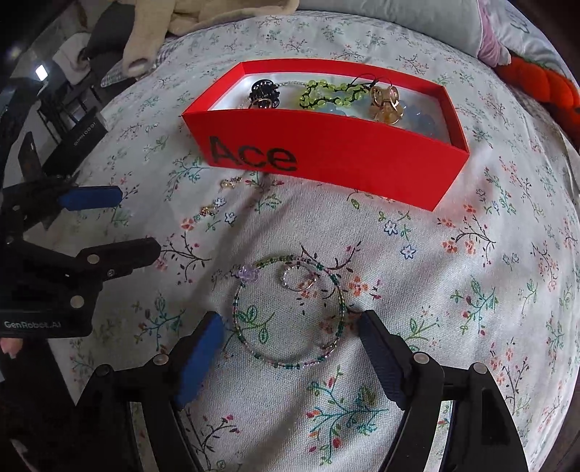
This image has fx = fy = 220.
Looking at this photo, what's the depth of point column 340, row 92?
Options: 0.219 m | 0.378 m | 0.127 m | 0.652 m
0.127 m
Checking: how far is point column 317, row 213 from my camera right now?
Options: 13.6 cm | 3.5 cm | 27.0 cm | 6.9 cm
13.6 cm
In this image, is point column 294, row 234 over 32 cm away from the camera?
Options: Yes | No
No
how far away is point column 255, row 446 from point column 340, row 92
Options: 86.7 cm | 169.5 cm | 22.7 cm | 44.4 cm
22.7 cm
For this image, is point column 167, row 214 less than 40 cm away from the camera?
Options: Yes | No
Yes
